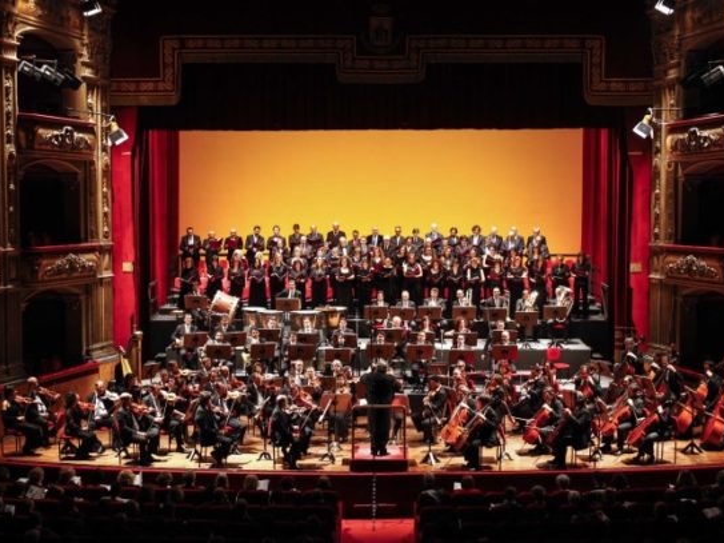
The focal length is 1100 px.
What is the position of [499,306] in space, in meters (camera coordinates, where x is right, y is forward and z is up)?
(2.44, 19.53, -0.61)

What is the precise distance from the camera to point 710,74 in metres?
18.3

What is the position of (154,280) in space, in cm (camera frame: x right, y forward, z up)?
(-423, 2249, -19)

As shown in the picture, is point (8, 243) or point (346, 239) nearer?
point (8, 243)

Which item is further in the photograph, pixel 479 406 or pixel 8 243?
pixel 8 243

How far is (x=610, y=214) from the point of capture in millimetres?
22286

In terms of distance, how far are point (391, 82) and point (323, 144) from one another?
4227 millimetres

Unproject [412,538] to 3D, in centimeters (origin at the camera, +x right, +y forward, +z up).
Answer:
(59, 1287, -311)

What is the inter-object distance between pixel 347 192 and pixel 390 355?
8348mm

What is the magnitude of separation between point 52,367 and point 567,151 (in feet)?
40.1

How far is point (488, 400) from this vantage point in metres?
15.1

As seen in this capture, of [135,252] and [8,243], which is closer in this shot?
[8,243]

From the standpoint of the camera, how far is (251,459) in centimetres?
1595

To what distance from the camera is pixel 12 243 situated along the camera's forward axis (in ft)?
59.0

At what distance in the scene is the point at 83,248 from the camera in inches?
768

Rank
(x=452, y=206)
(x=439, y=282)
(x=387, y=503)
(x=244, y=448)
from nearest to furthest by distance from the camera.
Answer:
(x=387, y=503) < (x=244, y=448) < (x=439, y=282) < (x=452, y=206)

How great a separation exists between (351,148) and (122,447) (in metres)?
10.8

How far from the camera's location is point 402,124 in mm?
21241

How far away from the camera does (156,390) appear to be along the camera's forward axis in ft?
52.6

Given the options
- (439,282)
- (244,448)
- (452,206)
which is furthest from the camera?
(452,206)

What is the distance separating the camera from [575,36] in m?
20.6

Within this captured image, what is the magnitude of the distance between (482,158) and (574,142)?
2.08 metres

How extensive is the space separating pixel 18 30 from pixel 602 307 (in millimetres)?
12028
